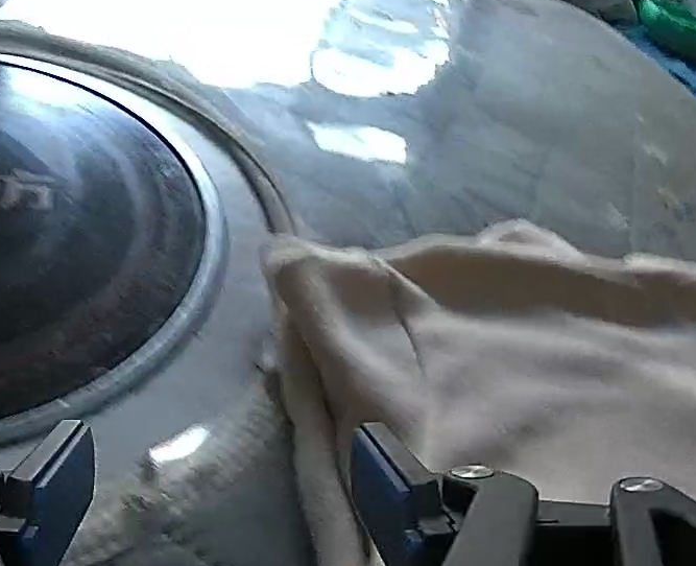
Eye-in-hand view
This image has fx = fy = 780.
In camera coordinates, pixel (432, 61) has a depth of 0.483 meters.
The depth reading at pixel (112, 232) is 0.267 meters.
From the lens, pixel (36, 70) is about 0.337 meters away.
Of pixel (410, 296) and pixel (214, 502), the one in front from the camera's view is pixel (214, 502).
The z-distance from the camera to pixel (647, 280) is 0.281 meters.
